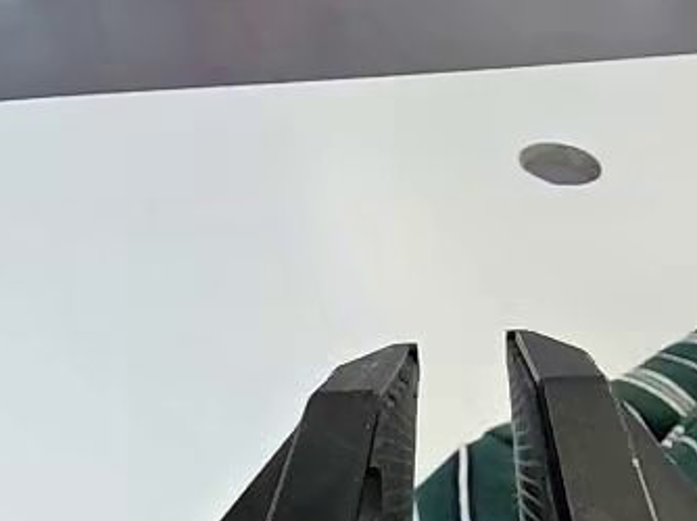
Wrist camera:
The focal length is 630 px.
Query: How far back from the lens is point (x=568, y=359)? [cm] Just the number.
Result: 7.9
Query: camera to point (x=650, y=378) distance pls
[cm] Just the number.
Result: 20.4
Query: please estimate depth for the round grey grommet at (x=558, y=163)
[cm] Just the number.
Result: 40.8
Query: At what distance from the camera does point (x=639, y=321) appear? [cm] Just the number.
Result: 29.5
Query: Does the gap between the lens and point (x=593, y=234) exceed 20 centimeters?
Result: Yes
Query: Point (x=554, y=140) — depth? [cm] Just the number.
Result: 42.8
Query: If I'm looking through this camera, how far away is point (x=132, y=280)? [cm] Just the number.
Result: 30.6
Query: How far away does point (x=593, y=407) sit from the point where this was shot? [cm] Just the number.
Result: 6.8
